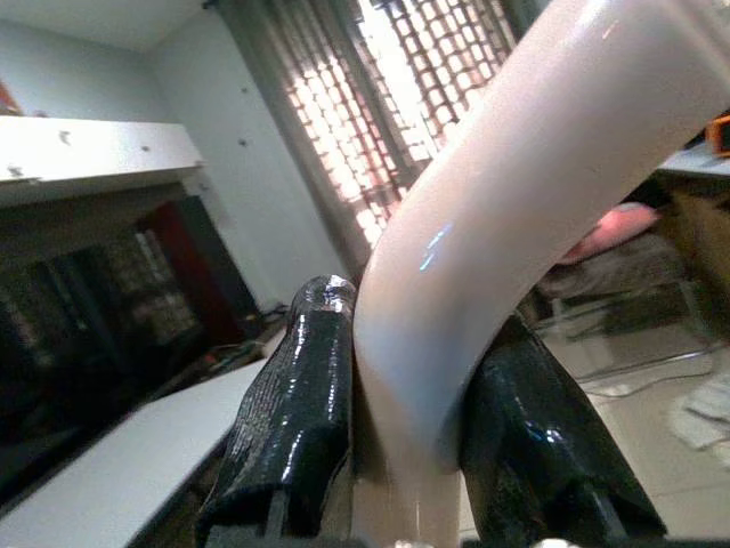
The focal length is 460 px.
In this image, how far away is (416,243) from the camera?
67mm

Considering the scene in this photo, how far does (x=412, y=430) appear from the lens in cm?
6.8

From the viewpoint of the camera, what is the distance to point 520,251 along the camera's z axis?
6.5cm

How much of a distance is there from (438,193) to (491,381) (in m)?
0.027

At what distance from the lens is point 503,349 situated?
2.58 inches

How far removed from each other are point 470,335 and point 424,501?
2.9 centimetres

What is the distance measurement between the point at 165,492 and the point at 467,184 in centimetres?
95.2

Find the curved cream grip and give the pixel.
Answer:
(513,193)

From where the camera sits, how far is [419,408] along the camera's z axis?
0.068 metres

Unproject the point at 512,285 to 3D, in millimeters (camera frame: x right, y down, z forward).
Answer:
(21, 2, 66)

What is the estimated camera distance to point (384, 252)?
72 millimetres

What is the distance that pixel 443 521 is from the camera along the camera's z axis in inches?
3.00

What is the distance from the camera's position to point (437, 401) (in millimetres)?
68

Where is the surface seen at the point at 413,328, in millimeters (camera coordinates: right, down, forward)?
(7, 8, 66)
